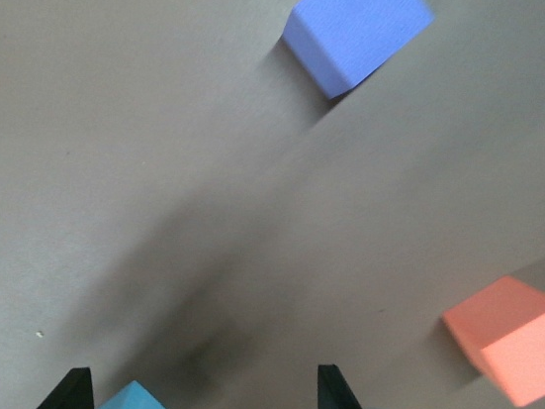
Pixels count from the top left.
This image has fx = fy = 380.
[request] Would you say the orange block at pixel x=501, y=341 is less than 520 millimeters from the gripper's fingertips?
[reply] Yes
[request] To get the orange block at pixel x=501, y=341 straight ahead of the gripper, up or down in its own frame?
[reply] Down
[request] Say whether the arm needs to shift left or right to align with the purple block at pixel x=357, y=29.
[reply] Right
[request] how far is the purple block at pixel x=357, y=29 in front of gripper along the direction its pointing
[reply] 7.9 centimeters
